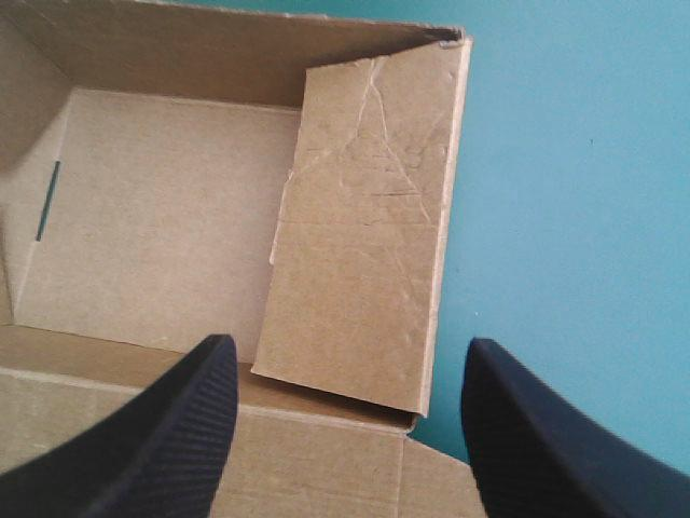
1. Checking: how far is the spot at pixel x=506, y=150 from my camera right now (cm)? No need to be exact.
35 cm
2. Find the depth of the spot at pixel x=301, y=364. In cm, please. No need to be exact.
26 cm
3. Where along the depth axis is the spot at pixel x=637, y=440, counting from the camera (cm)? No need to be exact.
31 cm
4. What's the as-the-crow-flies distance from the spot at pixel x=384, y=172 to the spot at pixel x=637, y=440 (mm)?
219 mm
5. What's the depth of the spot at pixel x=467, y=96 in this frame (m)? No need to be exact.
0.37 m
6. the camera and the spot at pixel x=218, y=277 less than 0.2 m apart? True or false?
false
